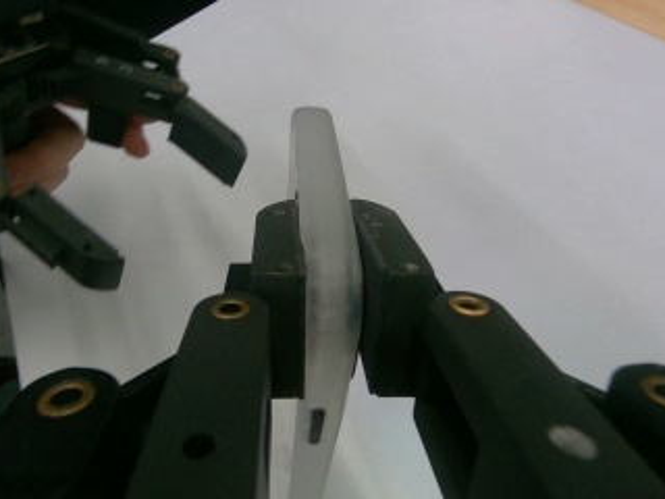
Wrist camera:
The estimated depth of the point at [125, 140] from the camera is 8.4 in.
From where the picture was taken, the case located at [323, 250] is about 3.7 in away.
The z-distance from the camera to the point at [364, 456] is 9.0 in.
